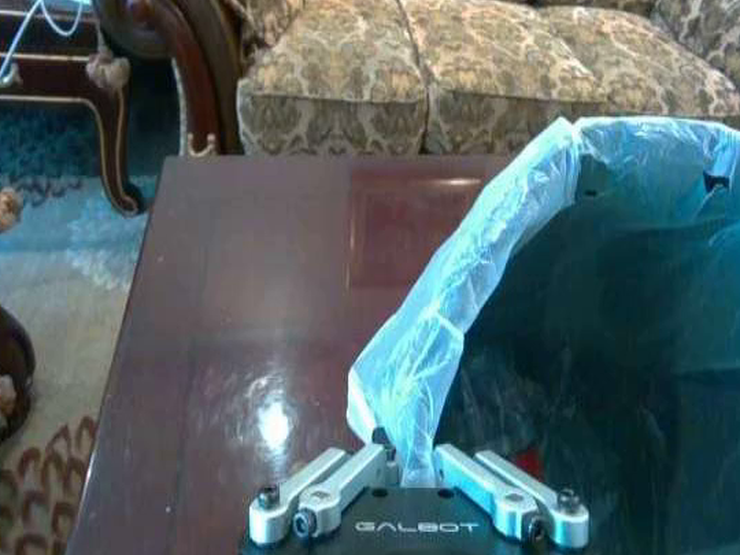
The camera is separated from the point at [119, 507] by 47 centimetres.
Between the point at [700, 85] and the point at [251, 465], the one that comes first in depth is the point at [251, 465].
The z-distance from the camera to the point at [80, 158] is 159 centimetres.
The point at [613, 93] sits 134 centimetres from the camera.
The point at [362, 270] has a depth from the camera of 71 centimetres.
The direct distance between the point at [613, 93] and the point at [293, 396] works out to 126 centimetres.
